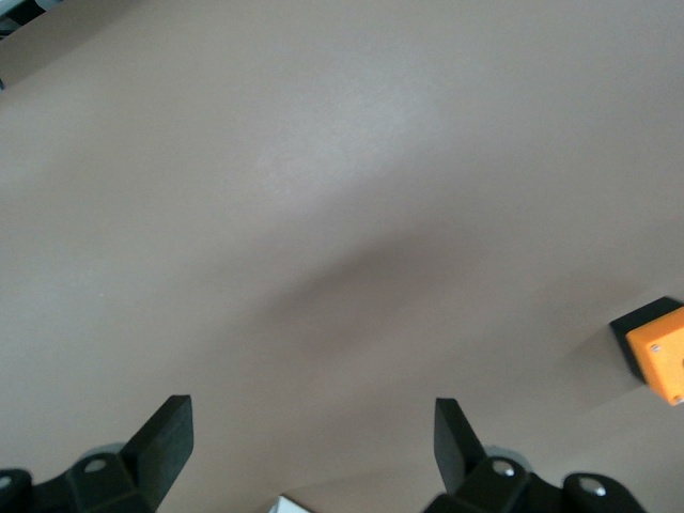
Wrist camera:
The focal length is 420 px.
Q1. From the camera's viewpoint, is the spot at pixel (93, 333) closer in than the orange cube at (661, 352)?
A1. No.

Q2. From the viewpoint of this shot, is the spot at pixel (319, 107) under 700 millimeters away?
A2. Yes.

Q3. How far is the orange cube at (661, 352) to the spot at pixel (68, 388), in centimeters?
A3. 67.0 centimeters.

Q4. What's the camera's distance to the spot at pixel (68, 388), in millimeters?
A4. 505 millimeters.

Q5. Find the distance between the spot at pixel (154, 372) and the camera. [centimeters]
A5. 49.8 centimeters.

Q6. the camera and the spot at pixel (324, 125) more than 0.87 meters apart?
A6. No.

